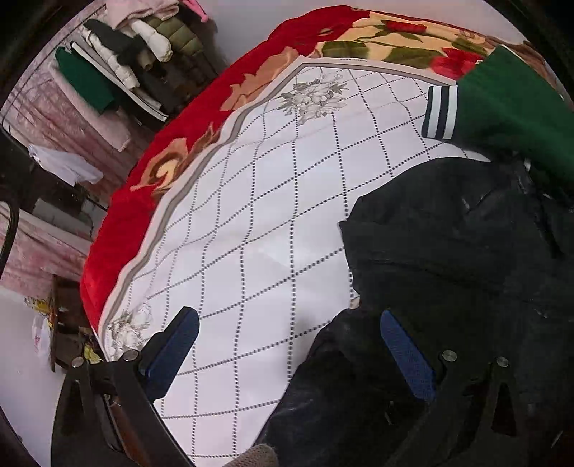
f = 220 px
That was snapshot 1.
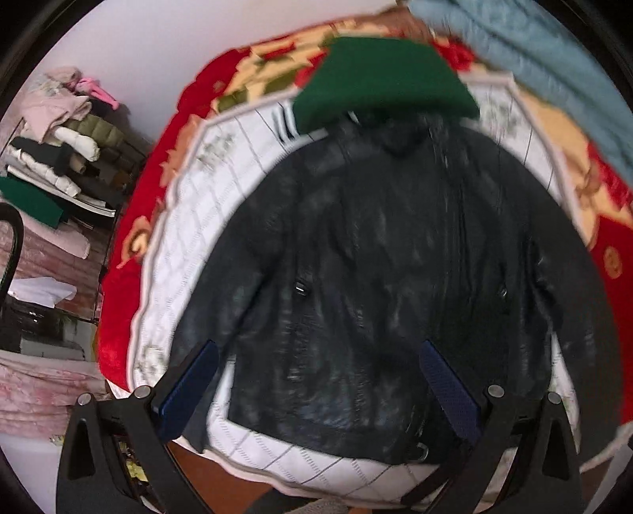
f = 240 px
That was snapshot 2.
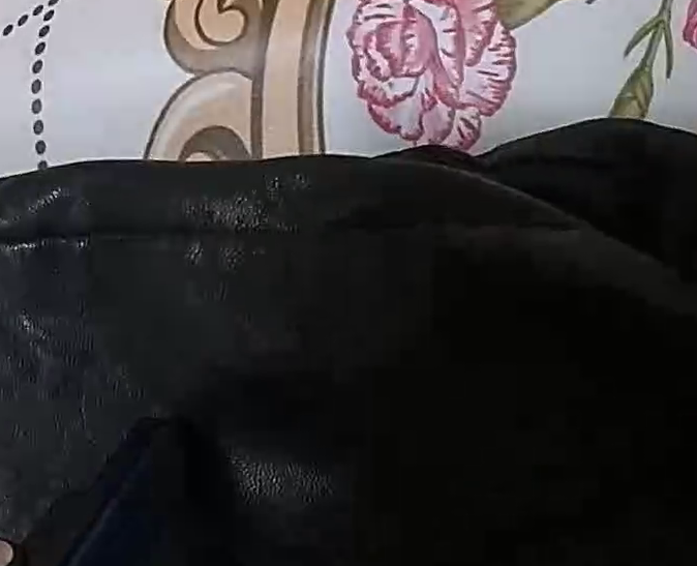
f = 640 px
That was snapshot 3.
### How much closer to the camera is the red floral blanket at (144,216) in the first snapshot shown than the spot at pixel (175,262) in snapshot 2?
0.083 m

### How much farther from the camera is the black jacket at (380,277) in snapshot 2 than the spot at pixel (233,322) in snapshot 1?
0.061 m

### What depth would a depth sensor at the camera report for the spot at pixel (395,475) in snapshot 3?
Around 0.111 m

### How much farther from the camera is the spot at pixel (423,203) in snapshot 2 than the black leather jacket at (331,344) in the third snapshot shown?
0.136 m

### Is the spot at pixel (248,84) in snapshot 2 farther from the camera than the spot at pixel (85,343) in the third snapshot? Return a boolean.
True

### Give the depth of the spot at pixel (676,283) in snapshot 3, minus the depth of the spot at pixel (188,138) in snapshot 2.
-0.445 m

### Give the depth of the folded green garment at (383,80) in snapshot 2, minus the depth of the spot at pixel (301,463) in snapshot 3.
0.166 m

